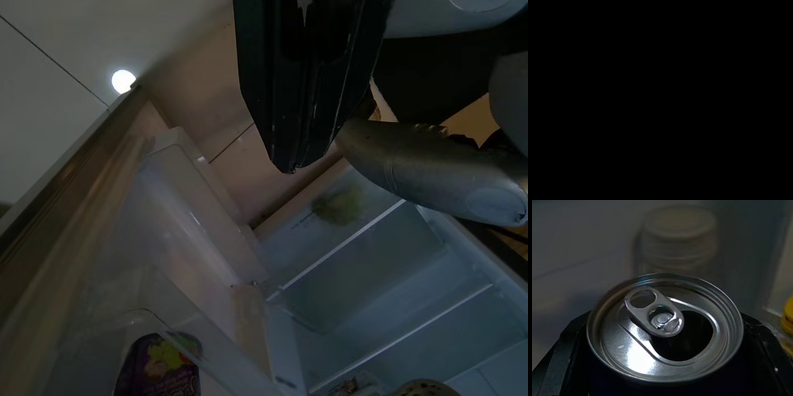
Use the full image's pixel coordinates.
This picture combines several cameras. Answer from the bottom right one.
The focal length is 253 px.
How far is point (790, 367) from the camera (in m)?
0.066
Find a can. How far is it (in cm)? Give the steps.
Position in the image: (662, 344)
Edge pixels: (592, 357), (741, 355)
Size in the image = sqrt((741 - 592)**2 + (357 - 355)**2) = 149 px
Real size ~ 4.6 cm
Depth = focal length * real size / size in the image = 253 * 4.6 / 149 = 7.8 cm
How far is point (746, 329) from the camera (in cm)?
7.7
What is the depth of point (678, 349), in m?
0.076
